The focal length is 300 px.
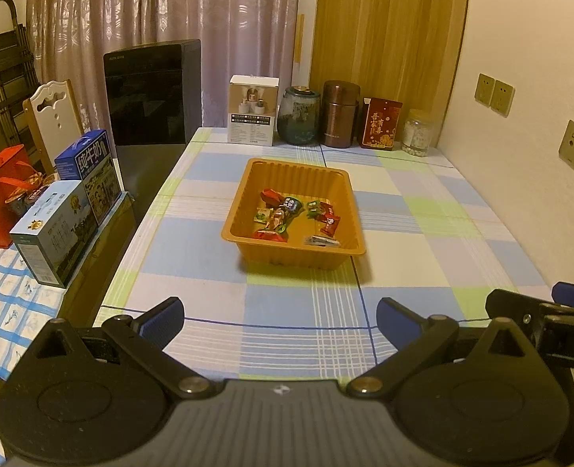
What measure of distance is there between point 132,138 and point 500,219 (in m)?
1.251

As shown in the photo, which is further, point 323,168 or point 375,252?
point 323,168

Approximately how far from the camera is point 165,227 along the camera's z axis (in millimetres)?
514

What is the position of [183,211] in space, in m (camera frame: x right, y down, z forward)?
(-0.202, -0.043, 0.555)

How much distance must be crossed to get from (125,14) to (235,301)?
70.25 inches

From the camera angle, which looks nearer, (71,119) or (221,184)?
(221,184)

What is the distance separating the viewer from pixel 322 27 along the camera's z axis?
713 millimetres

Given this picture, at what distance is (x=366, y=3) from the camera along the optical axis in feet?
2.158

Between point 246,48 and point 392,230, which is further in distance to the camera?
point 246,48

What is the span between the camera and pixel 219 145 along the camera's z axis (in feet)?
2.624

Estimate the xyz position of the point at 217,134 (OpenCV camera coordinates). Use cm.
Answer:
(-21.5, -30.3, 86.1)

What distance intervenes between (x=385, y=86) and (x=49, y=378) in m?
1.006

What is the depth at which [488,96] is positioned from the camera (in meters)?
0.645

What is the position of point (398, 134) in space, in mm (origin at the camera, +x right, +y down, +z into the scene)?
(388, -341, 934)

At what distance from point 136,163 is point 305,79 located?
715 millimetres

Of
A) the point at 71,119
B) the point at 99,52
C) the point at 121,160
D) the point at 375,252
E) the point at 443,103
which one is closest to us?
the point at 375,252

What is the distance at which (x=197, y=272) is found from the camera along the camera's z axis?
1.450ft

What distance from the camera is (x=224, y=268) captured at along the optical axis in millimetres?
455

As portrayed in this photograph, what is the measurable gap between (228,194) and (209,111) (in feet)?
4.241

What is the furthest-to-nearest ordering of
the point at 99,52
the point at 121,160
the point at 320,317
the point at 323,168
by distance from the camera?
the point at 99,52 > the point at 121,160 > the point at 323,168 > the point at 320,317

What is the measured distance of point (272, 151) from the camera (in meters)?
0.801

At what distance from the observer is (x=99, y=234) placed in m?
0.862

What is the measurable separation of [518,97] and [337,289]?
68.3cm
